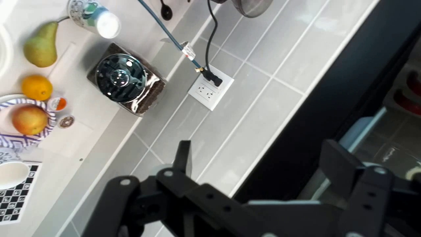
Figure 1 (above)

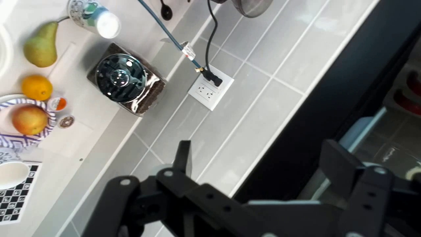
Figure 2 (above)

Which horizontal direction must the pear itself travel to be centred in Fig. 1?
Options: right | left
right
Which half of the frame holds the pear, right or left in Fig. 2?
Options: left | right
left
